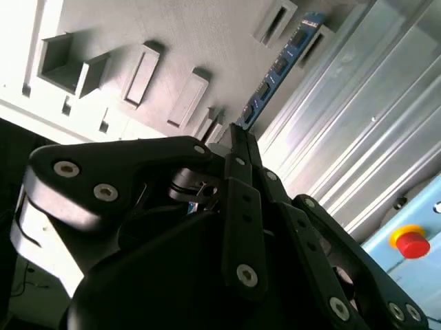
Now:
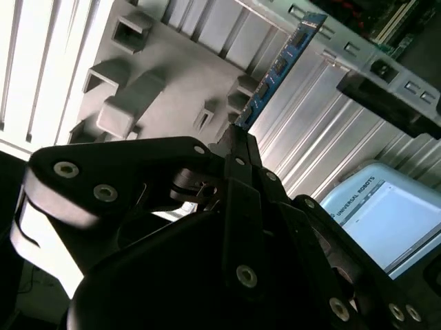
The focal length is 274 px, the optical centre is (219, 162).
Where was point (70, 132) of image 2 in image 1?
[43, 41]
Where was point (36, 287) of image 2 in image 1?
[29, 289]
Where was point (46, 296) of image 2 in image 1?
[41, 299]
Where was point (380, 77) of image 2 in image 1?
out of view
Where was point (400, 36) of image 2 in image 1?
out of view
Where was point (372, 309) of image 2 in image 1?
on the gripper
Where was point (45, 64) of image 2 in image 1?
out of view
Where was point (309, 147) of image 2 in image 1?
[431, 83]
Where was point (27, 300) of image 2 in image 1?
[20, 303]
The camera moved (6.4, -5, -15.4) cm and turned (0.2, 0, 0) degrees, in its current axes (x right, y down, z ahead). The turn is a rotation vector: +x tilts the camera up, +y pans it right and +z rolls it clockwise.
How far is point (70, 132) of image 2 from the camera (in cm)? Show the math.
In image 1: (43, 41)
Lens distortion: small
Without the rotation = (43, 41) rotated by (-0.2, 0, 0) degrees = (43, 42)
Shift in y = 42 - 132 = -90 px
Pixels from centre = 42 - 162 = -120 px
Depth = (focal length · move down - pixels from centre · move ahead) / shift = (274 · (-5) - (-120) · (-15.4)) / (-90) = (-1370 - 1848) / (-90) = -3218 / (-90) = 35.8 cm
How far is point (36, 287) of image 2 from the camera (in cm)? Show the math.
In image 1: (29, 289)
Lens distortion: small
Without the rotation = (29, 289) rotated by (-0.2, 0, 0) degrees = (29, 290)
Shift in x = 29 - 36 = -7 px, too small to triangulate
Depth ≈ 176.0 cm
